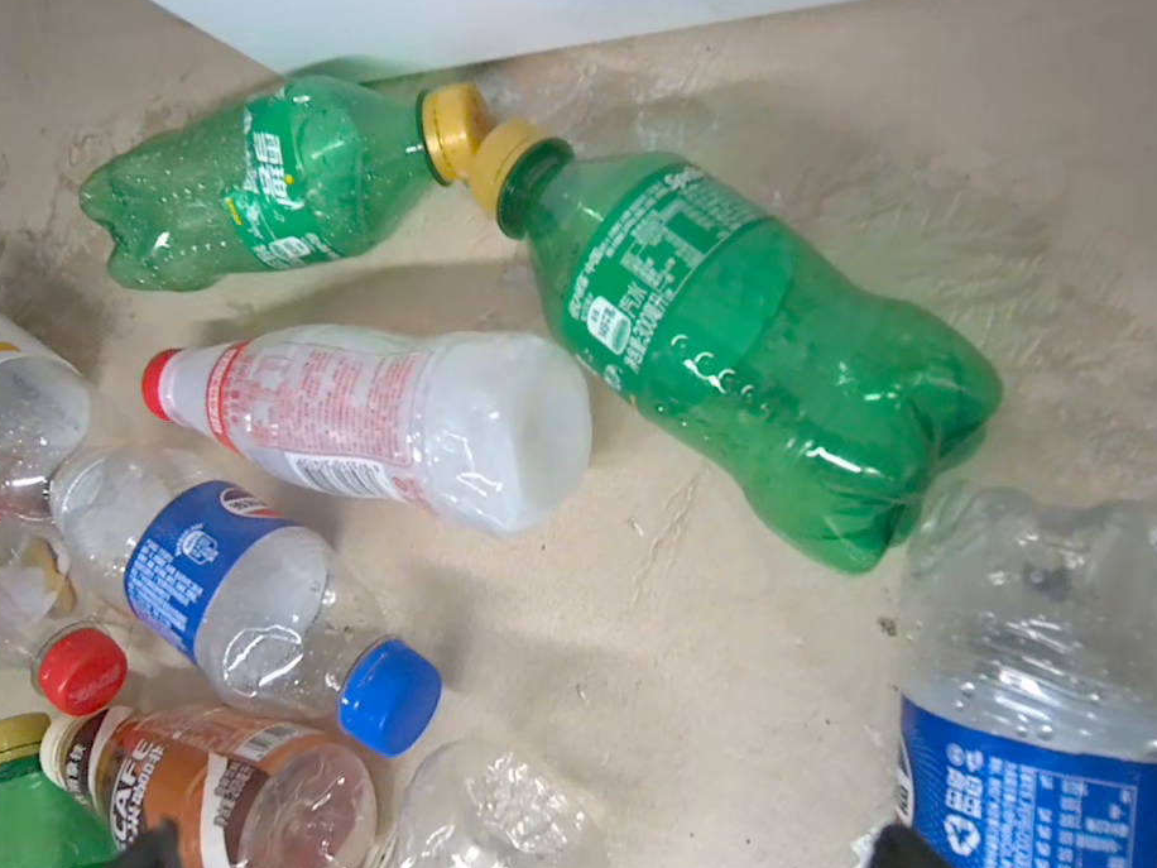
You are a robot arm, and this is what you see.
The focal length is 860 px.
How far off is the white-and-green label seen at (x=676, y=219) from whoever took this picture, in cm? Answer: I'd estimate 21.4 cm.
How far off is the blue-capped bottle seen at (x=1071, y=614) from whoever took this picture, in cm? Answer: I'd estimate 16.5 cm.
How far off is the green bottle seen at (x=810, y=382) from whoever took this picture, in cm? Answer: I'd estimate 19.5 cm.
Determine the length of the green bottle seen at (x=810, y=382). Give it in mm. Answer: 155 mm or so.
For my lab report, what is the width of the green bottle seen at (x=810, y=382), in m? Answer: Approximately 0.056 m.
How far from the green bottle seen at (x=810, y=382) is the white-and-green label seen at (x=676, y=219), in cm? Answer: Approximately 5.1 cm.
